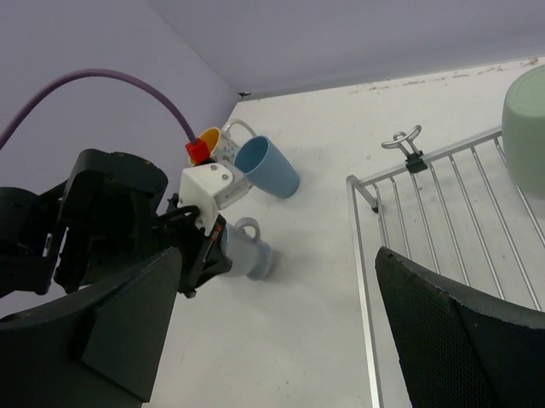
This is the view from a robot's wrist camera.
For a person standing opposite the camera and facing it, which side of the pale green cup seen at <523, 121> is the light blue cup seen at <275, 178> on from their point of view, right or left?
Right.
If the camera moved only as far as the pale green cup seen at <523, 121> is away, would it still fall short of the light blue cup seen at <275, 178>?
Yes.
If this photo were rotated 90 degrees counterclockwise, would the pale green cup seen at <523, 121> be below or above the light blue cup seen at <275, 178>?
Above.
